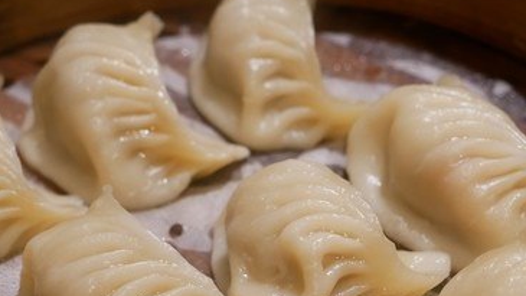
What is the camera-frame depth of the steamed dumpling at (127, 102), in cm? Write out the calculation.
Edges: (61, 36), (173, 201)
Physical size parallel to the image plane ≈ 5.6 cm
Size in the image = √((173 − 61)² + (201 − 36)²) = 199 px
Focal length ≈ 1530 px
Distance from the camera = focal length × physical size ÷ size in the image = 1530 × 5.6 ÷ 199 = 43.1 cm
